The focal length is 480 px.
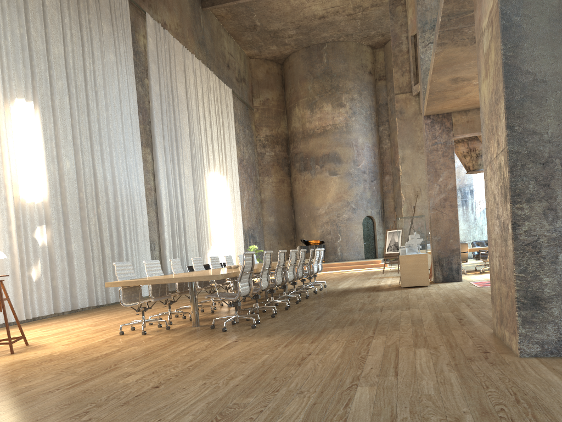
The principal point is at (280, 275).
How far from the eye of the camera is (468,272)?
14.1 metres

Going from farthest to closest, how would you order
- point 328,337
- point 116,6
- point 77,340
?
point 116,6 → point 77,340 → point 328,337

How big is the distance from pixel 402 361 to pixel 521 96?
2233mm

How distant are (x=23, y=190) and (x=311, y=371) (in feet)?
26.6

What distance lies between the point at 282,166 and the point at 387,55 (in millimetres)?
7946

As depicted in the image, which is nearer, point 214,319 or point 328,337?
point 328,337

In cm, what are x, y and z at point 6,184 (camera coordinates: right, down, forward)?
(-520, -174, 912)

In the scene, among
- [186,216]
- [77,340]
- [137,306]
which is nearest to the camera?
[77,340]

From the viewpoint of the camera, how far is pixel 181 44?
17600mm

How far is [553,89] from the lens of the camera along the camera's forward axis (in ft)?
11.8

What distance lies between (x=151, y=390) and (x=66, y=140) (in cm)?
909

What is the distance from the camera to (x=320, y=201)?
25315mm

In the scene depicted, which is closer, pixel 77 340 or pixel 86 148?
pixel 77 340

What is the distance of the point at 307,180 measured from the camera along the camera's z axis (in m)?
25.7

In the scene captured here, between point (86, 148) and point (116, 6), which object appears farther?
point (116, 6)

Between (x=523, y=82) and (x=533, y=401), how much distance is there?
93.6 inches

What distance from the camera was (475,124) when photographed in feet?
35.5

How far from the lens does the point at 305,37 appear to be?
78.5ft

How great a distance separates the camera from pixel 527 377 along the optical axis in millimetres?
3213

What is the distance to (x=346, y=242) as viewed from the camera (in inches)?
988

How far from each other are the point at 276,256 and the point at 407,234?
2764cm

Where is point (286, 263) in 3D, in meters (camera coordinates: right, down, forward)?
(0.12, -0.26, 9.65)

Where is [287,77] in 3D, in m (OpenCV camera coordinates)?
(0.34, -10.86, 26.35)
